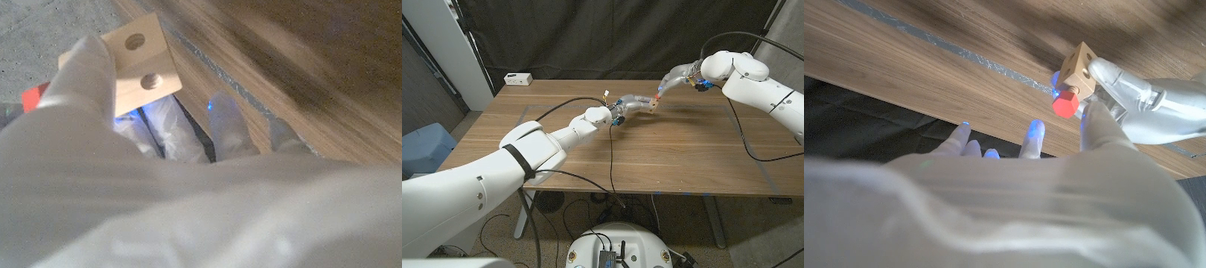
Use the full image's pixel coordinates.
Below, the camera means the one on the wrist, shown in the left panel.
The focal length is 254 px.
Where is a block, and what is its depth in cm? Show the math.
Position in the image: (138, 60)
Endpoints: (123, 26), (149, 101)
Span in pixels = sqrt((149 - 123)**2 + (101 - 26)**2) = 79 px
True span ~ 3.9 cm
Depth = focal length * true span / span in pixels = 254 * 3.9 / 79 = 12.5 cm
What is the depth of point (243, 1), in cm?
19.6
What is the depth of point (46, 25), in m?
0.662
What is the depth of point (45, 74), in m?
0.733
